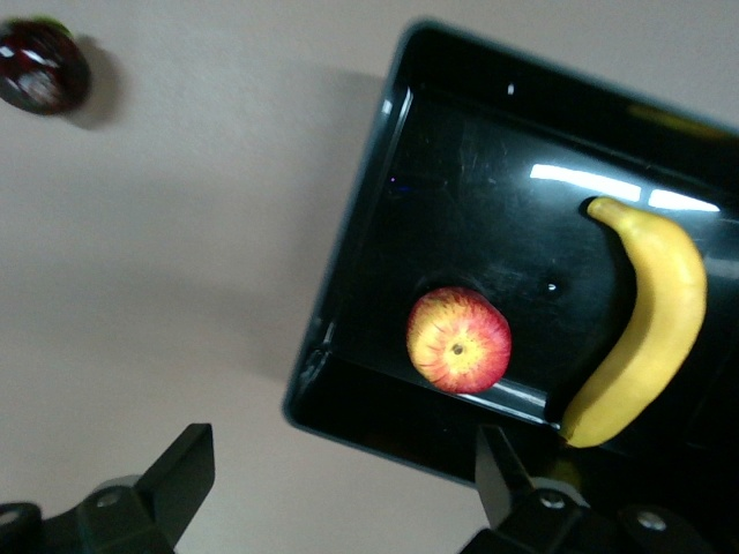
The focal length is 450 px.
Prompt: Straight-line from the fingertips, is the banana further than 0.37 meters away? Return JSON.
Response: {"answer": false}

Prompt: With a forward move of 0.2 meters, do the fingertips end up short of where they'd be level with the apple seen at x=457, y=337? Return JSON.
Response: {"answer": false}

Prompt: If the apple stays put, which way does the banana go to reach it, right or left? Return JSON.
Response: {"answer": "left"}

